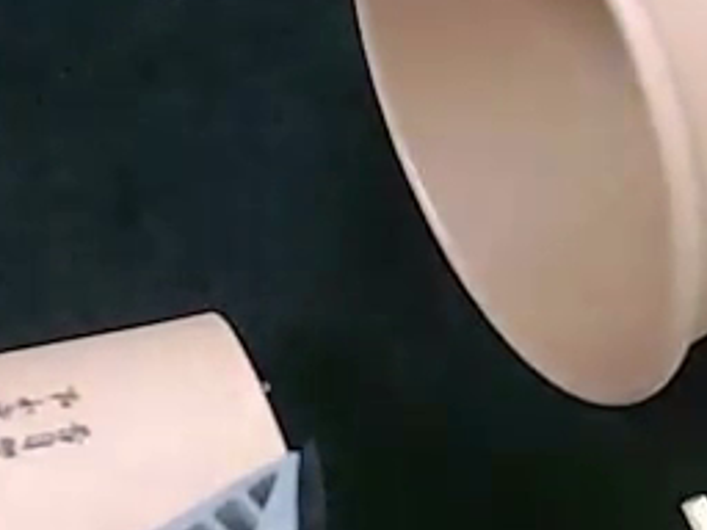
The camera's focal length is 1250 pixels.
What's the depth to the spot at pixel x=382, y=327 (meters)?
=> 0.181 m
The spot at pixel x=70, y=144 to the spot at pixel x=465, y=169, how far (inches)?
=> 2.2 in
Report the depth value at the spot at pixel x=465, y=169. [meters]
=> 0.172 m
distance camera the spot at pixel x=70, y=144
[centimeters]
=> 18.1 cm
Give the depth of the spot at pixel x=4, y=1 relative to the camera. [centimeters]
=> 18.4 cm
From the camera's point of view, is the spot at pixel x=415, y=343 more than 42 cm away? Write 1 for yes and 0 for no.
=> 0
